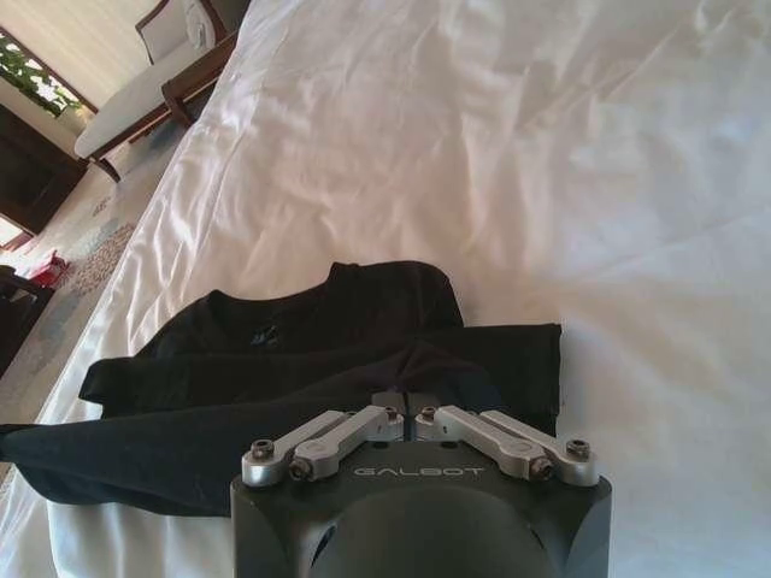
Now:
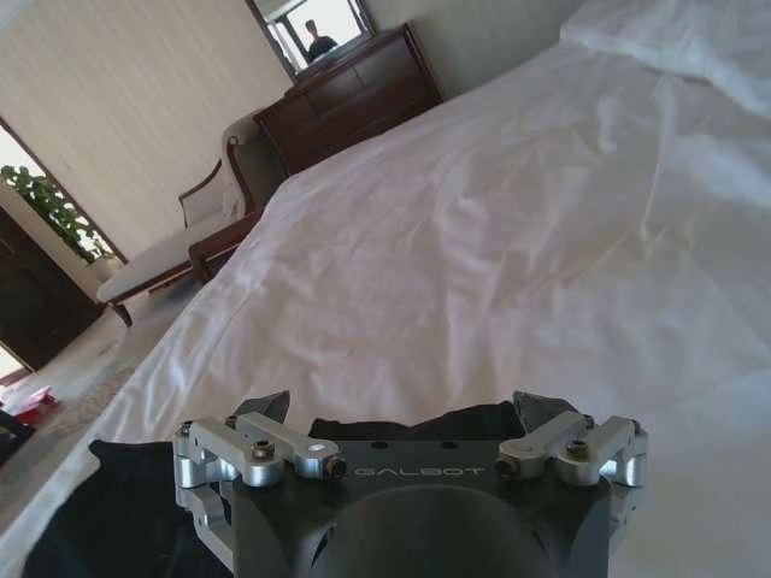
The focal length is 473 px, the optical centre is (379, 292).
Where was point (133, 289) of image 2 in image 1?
[111, 141]
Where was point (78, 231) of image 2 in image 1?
[33, 78]
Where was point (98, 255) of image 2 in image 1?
[63, 105]
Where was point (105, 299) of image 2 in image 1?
[85, 154]
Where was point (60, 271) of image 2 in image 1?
[28, 127]
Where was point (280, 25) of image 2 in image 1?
out of view
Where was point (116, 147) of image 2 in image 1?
out of view
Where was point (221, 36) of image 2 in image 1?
out of view
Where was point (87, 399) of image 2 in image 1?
[95, 257]
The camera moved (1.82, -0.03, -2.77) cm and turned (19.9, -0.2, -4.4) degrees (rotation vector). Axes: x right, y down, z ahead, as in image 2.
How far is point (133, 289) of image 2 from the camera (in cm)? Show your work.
In image 1: (111, 141)
Lens distortion: small
Without the rotation = (111, 141) rotated by (-19.9, 0.2, 4.4) degrees = (133, 291)
Shift in y = 291 − 289 = 2 px, too small to triangulate
Depth by eye ≈ 371.2 cm
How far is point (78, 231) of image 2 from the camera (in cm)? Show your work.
In image 1: (33, 78)
Lens distortion: small
Without the rotation = (33, 78) rotated by (-19.9, 0.2, 4.4) degrees = (78, 233)
Shift in y = 233 − 231 = 2 px, too small to triangulate
Depth by eye ≈ 503.6 cm
